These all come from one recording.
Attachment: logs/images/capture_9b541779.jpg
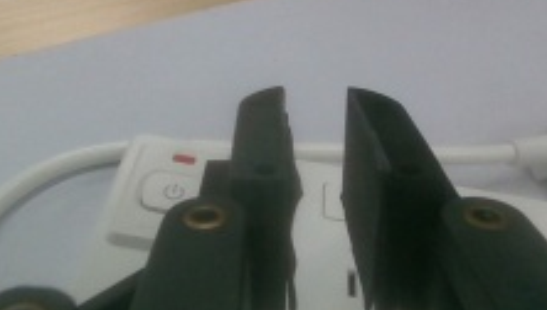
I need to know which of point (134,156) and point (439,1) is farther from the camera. point (439,1)
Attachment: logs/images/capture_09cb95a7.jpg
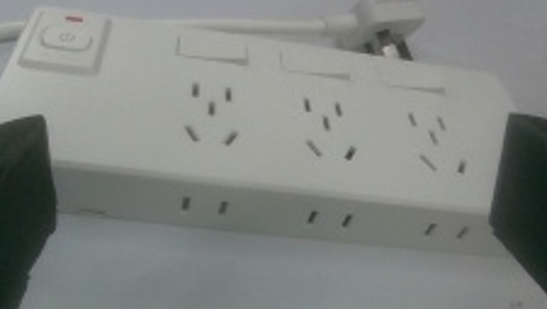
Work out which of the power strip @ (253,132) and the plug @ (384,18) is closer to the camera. Closer: the power strip
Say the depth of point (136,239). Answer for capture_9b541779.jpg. The camera is 142 millimeters from point (136,239).
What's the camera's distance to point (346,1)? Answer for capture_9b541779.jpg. The camera is 300 millimeters from point (346,1).
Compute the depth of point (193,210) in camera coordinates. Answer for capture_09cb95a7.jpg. Approximately 179 millimeters.
